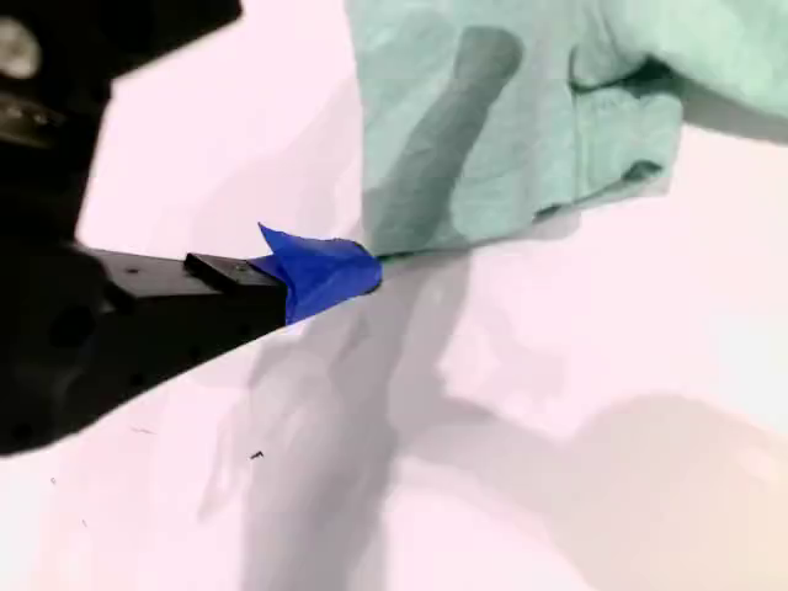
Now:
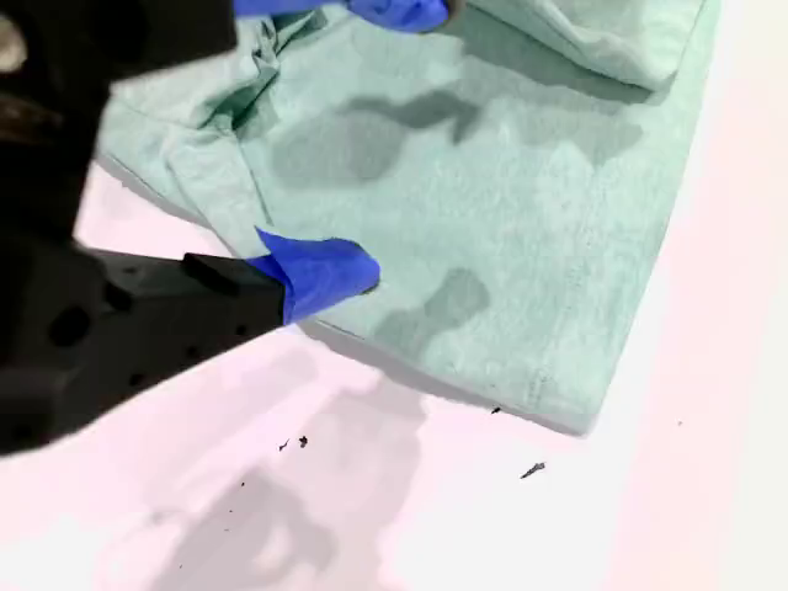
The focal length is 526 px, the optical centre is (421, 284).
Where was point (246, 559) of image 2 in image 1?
out of view
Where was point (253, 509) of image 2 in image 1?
out of view
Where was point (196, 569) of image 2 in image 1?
out of view
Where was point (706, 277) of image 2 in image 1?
out of view
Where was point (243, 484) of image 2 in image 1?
out of view
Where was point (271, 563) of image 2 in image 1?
out of view
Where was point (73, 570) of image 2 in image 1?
out of view
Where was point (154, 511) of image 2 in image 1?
out of view
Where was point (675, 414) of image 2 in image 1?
out of view
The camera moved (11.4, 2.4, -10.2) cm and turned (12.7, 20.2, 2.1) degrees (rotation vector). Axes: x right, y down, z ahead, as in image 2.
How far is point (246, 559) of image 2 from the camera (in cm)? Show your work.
Match in image 1: out of view, so can't triangulate
Depth by eye ≈ 15.8 cm
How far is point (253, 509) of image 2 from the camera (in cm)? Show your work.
Match in image 1: out of view, so can't triangulate
Depth by eye ≈ 16.3 cm
